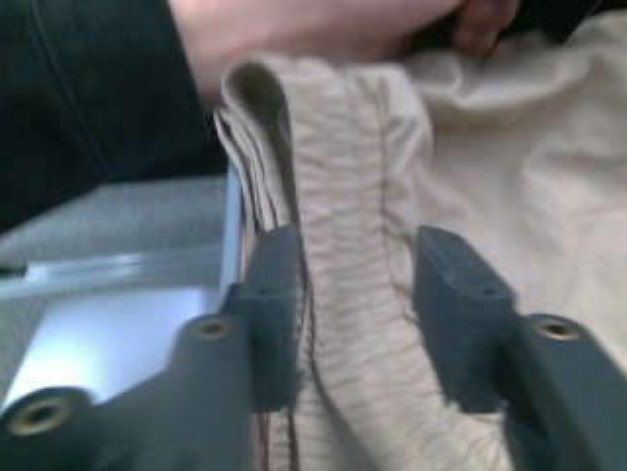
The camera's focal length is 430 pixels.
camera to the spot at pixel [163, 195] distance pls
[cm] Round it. 133 cm.
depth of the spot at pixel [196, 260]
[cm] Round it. 114 cm.
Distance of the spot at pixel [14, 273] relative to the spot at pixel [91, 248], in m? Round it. 0.19 m.
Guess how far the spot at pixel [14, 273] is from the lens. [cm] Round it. 112 cm.
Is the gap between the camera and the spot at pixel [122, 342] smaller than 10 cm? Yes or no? No.
